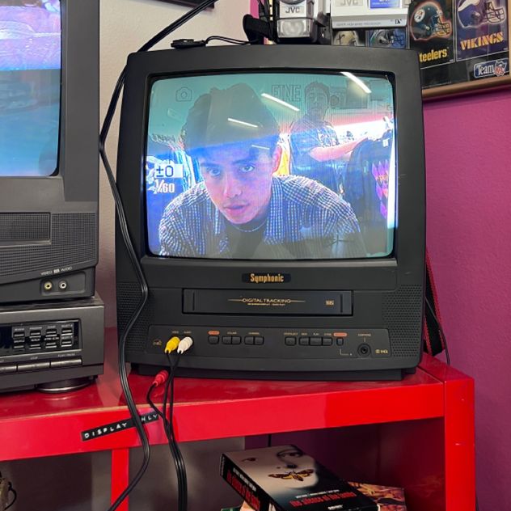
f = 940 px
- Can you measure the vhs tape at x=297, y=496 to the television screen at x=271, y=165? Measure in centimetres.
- about 36.8cm
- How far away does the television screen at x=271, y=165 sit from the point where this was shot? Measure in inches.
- about 42.8in
